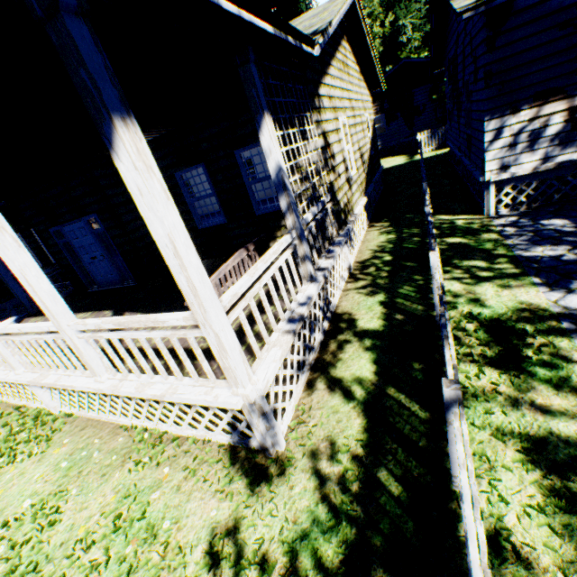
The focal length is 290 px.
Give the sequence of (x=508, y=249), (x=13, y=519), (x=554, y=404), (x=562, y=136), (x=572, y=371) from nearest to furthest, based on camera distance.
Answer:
(x=554, y=404) < (x=572, y=371) < (x=13, y=519) < (x=508, y=249) < (x=562, y=136)

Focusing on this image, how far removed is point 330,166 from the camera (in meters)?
6.58

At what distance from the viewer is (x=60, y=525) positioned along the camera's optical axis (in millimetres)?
3605

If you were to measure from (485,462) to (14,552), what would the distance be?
5.38m

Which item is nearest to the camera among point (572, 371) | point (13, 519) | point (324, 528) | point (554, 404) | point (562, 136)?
point (324, 528)

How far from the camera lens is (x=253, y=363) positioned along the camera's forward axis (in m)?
3.44

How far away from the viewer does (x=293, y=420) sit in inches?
152

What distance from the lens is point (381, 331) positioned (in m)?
5.05

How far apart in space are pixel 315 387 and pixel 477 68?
8637 mm

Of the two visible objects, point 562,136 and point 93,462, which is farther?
point 562,136

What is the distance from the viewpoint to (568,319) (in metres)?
4.05

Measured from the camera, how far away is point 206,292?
103 inches

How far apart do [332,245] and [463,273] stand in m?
2.72

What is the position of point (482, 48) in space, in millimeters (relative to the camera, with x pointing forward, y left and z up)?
(6449, -4343, 5371)

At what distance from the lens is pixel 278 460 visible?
3504 millimetres

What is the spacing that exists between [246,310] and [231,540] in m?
3.04

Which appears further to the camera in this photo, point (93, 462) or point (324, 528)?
point (93, 462)

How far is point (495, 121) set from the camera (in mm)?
6926

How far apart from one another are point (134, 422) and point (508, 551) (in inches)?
193

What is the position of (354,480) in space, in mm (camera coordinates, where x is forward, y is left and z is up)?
(3029, -696, -2021)

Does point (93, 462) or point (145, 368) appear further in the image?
point (93, 462)

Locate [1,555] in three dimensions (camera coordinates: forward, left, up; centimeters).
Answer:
(348, 347, -323)

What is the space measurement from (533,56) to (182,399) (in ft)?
31.1
